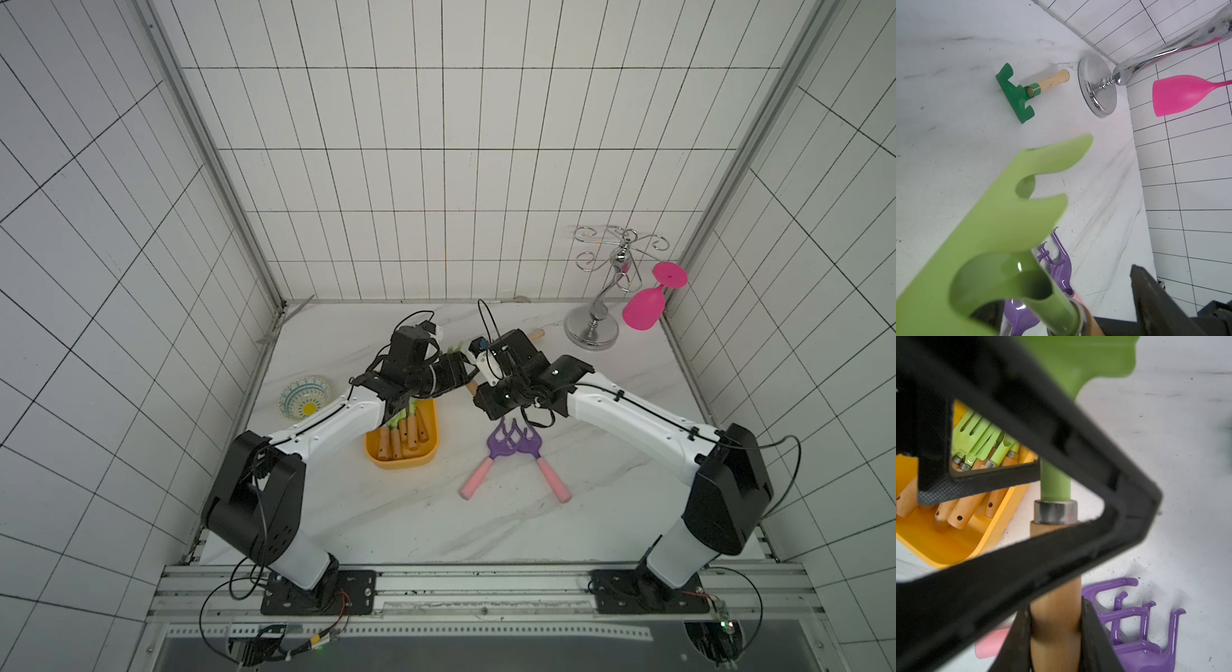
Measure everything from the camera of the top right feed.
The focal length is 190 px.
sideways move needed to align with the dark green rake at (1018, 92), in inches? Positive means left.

2.5

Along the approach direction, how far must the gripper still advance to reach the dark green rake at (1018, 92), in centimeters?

23.2

